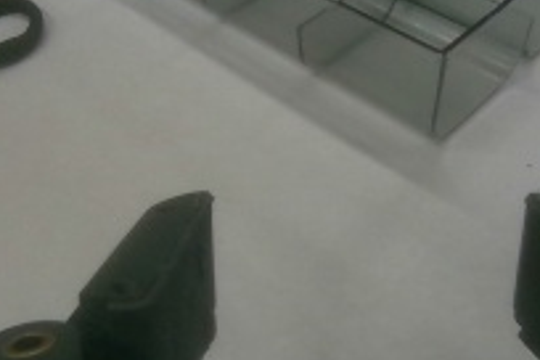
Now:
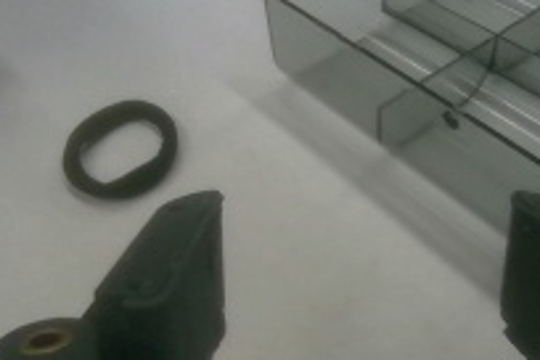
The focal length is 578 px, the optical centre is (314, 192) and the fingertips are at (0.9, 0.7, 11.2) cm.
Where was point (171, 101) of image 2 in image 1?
out of view
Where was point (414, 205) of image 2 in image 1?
[237, 53]
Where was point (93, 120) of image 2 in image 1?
out of view
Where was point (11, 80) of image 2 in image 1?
out of view
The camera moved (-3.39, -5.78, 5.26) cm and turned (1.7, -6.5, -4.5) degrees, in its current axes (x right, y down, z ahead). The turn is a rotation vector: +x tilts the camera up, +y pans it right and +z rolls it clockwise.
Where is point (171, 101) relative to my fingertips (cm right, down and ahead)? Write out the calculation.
Match in image 1: out of view, so can't triangulate
Estimated depth ≈ 24.2 cm
Right of the camera = (x - centre x) × depth / focal length = (171 - 314) × 24.2 / 578 = -6.0 cm
Down from the camera = (y - centre y) × depth / focal length = (101 - 192) × 24.2 / 578 = -3.8 cm
From the fingertips = (right, down, depth) - fingertips = (-6.0, -3.8, 24.2) - (0.9, 0.7, 11.2) = (-6.9, -4.5, 13.0) cm
Between the fingers? no
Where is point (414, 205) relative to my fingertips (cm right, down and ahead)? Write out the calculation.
Match in image 1: (237, 53)
Lens distortion: small
With the camera's turn undone = (237, 53) rotated by (-1.7, 6.5, 4.5) degrees = (314, 69)
Parallax in y = 69 - 205 = -136 px
Pixels from centre = 69 - 192 = -123 px
Depth = (focal length × move down - pixels from centre × move ahead) / parallax = (578 × (-5.78) - (-123) × 5.26) / (-136) = (-3340.84 - (-646.98)) / (-136) = -2693.86 / (-136) = 19.8 cm
Right of the camera = (x - centre x) × depth / focal length = (414 - 314) × 19.8 / 578 = 3.4 cm
Down from the camera = (y - centre y) × depth / focal length = (205 - 192) × 19.8 / 578 = 0.4 cm
From the fingertips = (right, down, depth) - fingertips = (3.4, 0.4, 19.8) - (0.9, 0.7, 11.2) = (2.5, -0.3, 8.6) cm
Between the fingers? no
